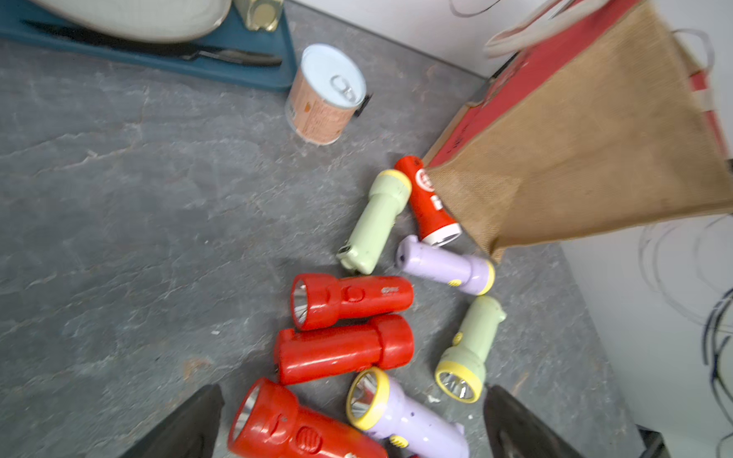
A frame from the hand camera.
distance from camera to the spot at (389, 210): 31.0 centimeters
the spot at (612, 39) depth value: 24.0 centimeters
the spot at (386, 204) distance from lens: 30.9 centimeters
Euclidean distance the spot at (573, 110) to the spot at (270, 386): 35.3 centimeters
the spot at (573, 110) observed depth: 28.3 centimeters
